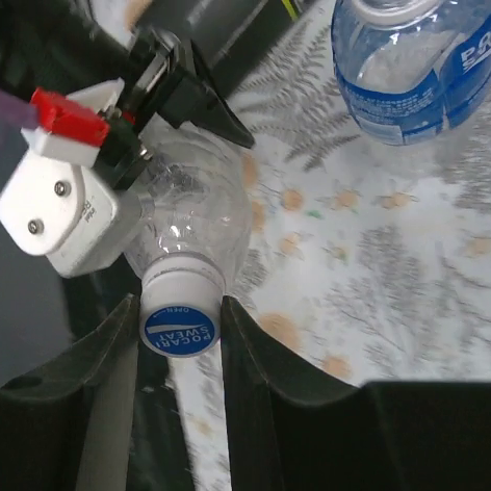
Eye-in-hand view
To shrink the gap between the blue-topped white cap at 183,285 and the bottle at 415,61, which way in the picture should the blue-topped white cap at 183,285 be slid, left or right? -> Right.
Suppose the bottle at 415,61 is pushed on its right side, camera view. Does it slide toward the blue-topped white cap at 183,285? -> Yes.
